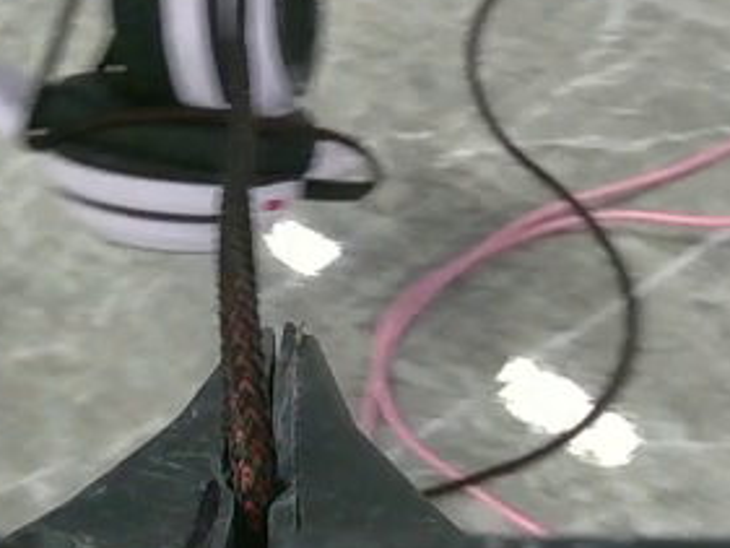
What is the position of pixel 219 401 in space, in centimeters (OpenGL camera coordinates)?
(-1.6, -1.4, -11.3)

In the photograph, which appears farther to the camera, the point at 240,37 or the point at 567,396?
the point at 567,396

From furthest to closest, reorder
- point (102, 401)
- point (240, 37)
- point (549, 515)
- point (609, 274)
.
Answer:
point (102, 401), point (609, 274), point (549, 515), point (240, 37)

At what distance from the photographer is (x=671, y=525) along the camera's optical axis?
16.83 inches

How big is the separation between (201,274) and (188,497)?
463 millimetres

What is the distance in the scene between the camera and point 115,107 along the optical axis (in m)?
0.34

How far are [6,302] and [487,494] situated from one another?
0.30 m

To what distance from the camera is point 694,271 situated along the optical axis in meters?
0.46

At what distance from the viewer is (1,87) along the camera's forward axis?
1.206 ft

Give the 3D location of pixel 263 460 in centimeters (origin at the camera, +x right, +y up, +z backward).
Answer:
(-0.9, -1.7, -9.5)

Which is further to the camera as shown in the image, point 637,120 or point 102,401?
point 102,401

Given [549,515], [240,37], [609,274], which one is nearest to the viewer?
[240,37]

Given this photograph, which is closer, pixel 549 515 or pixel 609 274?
pixel 549 515

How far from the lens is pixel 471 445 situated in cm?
46.4

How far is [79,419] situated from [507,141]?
264mm

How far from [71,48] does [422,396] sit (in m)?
0.33

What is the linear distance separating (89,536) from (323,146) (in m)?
0.30

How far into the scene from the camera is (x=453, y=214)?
508mm

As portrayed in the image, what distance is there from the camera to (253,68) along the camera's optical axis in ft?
1.10

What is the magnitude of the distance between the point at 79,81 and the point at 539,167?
23.9 centimetres

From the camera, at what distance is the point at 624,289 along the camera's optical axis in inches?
18.41

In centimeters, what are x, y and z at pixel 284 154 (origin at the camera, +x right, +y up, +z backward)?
(-2.8, 4.1, -35.1)

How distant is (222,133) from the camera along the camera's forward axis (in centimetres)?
33.5
